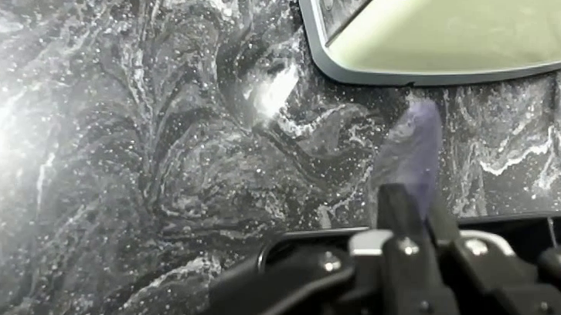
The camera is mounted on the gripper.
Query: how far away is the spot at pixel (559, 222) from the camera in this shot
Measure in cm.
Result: 32.6 cm
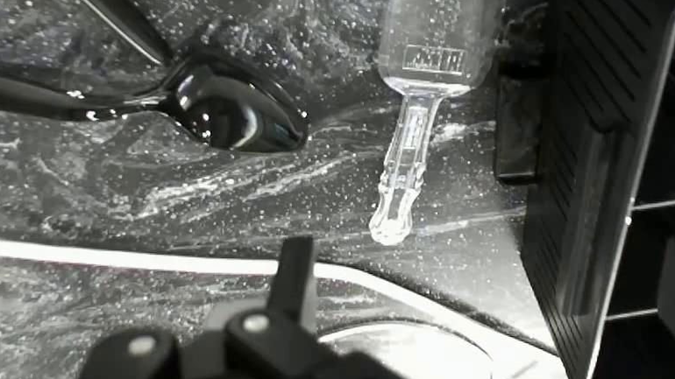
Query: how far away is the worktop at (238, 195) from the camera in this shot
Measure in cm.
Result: 39.2 cm
